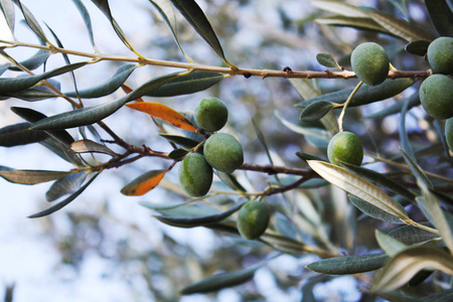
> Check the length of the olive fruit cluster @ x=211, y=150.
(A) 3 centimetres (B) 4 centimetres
(B) 4 centimetres
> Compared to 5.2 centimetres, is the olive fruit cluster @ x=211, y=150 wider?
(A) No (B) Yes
(A) No
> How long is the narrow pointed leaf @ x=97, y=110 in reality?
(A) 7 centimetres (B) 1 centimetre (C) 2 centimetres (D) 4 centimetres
(A) 7 centimetres
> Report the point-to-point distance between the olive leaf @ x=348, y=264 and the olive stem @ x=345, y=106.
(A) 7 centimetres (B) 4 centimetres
(A) 7 centimetres
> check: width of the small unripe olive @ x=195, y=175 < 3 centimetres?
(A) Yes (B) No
(A) Yes
